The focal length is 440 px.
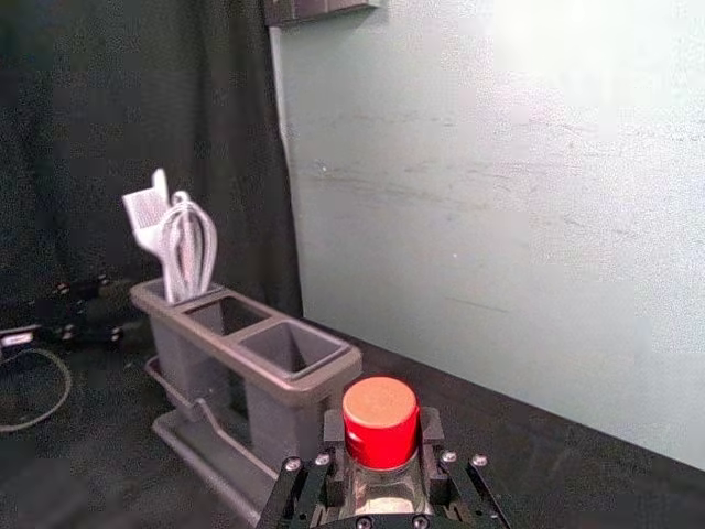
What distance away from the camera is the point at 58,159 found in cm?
77.7

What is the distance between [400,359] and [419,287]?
342 mm

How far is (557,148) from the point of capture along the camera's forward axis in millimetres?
660

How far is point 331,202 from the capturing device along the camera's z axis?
98.6cm

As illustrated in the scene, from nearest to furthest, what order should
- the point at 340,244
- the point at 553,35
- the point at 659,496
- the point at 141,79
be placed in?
1. the point at 659,496
2. the point at 553,35
3. the point at 141,79
4. the point at 340,244

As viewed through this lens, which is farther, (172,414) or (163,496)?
(172,414)

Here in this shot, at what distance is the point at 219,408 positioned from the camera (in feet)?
1.375

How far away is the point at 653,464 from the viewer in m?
0.397

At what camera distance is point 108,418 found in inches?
18.47

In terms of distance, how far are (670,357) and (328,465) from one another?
71.7cm

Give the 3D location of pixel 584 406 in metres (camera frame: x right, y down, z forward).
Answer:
(0.407, 0.246, 0.754)

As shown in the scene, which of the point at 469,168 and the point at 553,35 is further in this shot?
the point at 469,168

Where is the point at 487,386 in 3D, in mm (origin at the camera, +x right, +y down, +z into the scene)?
(272, 242, 867)

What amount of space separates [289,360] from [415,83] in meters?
0.618

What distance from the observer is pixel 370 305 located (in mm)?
1002

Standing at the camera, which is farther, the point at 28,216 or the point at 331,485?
the point at 28,216

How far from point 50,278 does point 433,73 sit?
80.2 cm

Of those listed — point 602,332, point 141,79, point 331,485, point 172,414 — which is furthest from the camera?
point 141,79

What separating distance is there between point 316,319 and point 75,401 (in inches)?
26.62

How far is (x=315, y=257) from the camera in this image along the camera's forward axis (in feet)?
3.510

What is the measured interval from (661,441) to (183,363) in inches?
29.31

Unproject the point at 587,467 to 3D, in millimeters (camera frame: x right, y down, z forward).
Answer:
(218, 187, 397)

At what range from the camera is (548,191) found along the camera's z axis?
687 mm
